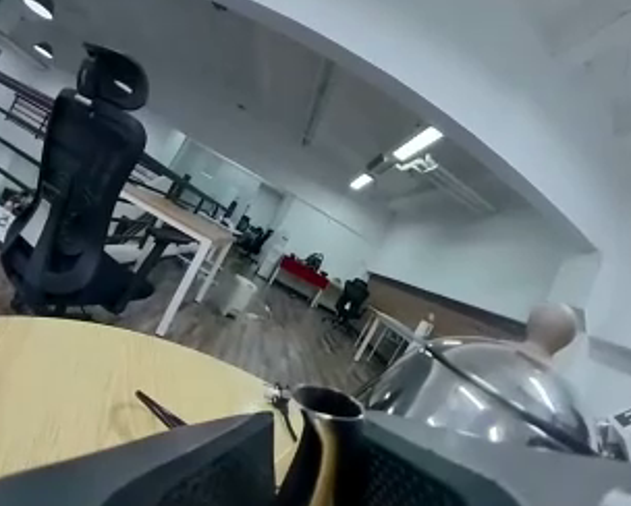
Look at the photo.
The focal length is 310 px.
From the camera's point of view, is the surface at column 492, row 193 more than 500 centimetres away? no
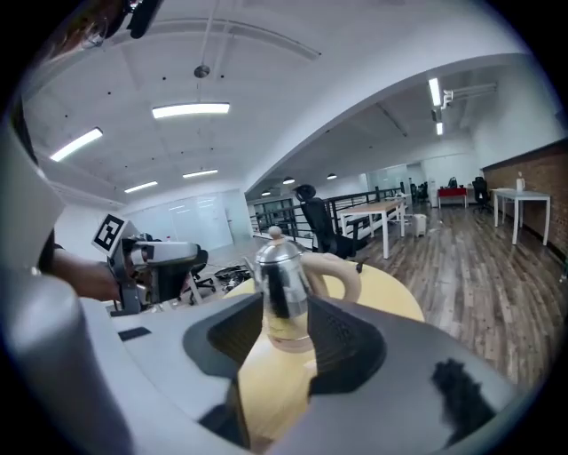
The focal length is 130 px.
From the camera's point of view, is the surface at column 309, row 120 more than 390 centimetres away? no
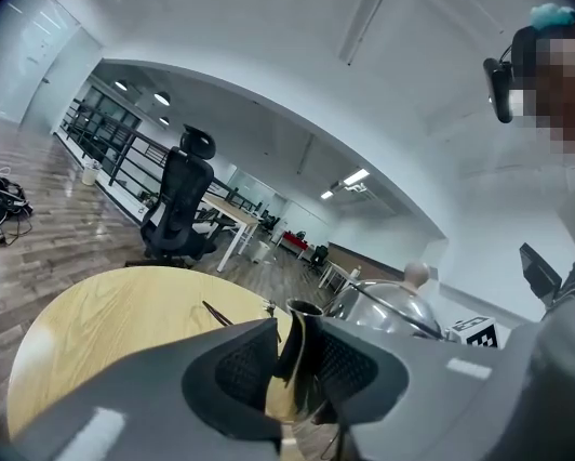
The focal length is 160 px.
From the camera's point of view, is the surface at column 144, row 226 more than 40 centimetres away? yes
